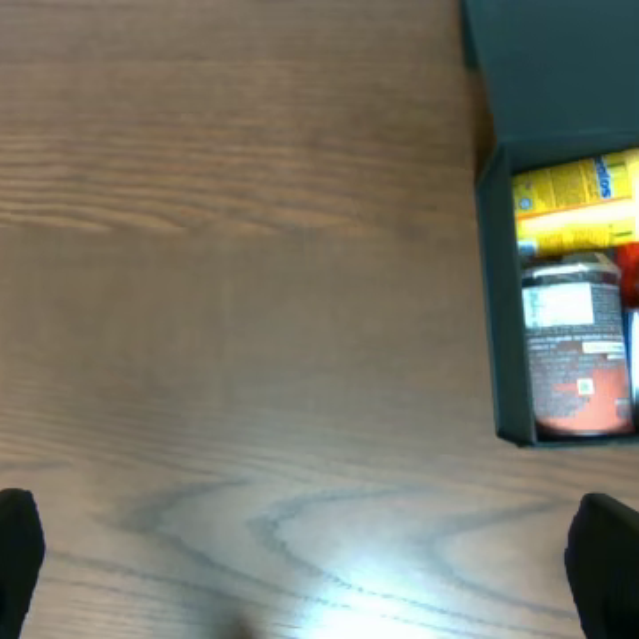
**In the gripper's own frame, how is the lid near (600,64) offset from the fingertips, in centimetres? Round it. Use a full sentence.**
Measured from the fingertips in the gripper frame, the lid near (600,64) lies 19 centimetres right, 6 centimetres up and 32 centimetres forward.

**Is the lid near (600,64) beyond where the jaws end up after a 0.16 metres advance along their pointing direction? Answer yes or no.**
Yes

